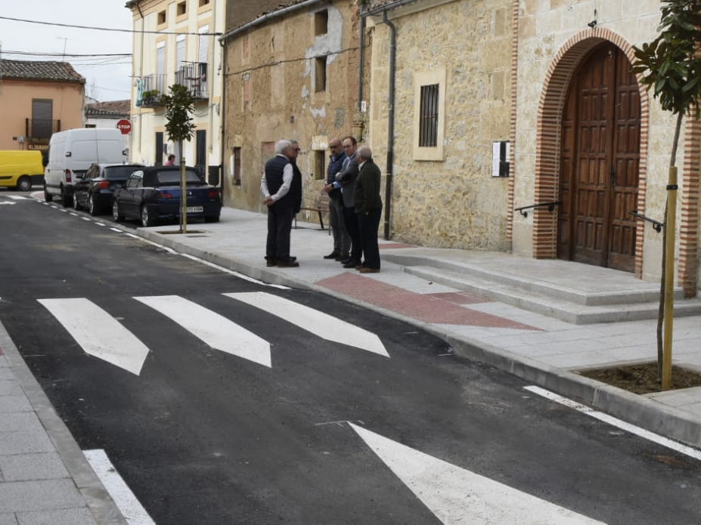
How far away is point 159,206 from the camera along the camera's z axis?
22.6m

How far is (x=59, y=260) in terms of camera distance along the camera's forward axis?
50.2ft

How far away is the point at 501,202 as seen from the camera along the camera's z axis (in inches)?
569

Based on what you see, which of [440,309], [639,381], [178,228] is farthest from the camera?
[178,228]

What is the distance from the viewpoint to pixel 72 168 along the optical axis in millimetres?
32140

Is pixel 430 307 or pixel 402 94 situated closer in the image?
pixel 430 307

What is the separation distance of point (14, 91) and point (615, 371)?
54.5 meters

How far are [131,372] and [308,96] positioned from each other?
57.8ft

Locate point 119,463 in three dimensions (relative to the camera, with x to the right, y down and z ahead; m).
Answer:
(-1.25, 1.09, 5.42)

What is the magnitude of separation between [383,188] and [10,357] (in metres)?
11.2

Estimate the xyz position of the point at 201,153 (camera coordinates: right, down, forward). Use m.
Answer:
(-5.15, -3.78, 34.23)

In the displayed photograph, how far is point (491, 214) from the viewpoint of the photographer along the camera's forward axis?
14.7m

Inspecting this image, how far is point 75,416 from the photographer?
6.35 m

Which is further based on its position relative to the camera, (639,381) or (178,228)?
(178,228)

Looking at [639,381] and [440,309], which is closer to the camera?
[639,381]

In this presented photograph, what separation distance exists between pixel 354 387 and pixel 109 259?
9203mm

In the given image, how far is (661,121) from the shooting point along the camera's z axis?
36.5 feet

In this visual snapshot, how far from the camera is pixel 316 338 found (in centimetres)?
901

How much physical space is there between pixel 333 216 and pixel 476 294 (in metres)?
4.15

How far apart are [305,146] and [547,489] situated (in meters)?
20.0

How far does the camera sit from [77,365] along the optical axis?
25.6ft

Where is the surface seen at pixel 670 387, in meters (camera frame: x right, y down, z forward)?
(2.26, 0.88, 6.86)

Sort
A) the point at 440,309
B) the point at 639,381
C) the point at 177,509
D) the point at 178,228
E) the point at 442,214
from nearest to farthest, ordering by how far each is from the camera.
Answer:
the point at 177,509, the point at 639,381, the point at 440,309, the point at 442,214, the point at 178,228
